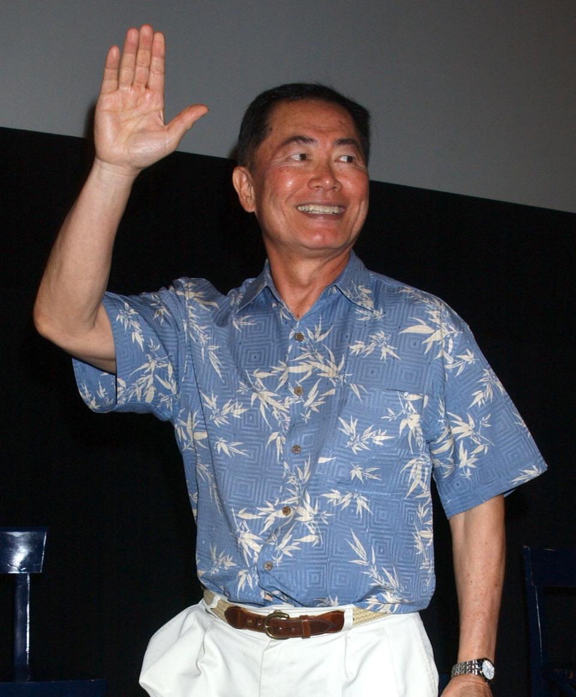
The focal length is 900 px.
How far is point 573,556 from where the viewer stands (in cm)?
227

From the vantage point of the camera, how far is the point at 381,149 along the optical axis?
274cm

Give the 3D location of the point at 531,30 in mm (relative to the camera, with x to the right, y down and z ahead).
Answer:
(808, -1055, 2979)

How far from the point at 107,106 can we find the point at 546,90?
2019 millimetres

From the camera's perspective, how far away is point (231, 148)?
2.51 metres

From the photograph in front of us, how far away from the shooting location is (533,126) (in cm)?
296

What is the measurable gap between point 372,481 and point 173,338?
0.46 m

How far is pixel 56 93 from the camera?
7.57 feet

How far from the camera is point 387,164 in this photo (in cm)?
274

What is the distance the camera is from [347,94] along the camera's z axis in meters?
2.67

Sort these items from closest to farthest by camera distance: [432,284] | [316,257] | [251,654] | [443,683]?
[251,654] → [316,257] → [443,683] → [432,284]

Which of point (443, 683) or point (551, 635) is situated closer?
point (443, 683)

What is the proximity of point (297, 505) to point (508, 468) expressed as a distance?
360mm

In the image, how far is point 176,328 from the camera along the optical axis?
5.40 ft

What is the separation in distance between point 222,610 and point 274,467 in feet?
0.80

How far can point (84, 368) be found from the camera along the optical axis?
1576mm

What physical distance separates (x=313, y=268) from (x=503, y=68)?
1.60m

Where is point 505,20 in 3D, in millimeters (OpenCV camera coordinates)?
(713, -1074, 2939)

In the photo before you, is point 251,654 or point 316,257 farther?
point 316,257

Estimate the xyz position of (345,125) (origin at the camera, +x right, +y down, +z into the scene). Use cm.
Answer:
(11, -43, 173)

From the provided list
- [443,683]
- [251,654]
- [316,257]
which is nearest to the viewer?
[251,654]

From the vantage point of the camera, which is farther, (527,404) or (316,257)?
(527,404)

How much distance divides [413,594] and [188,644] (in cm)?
38
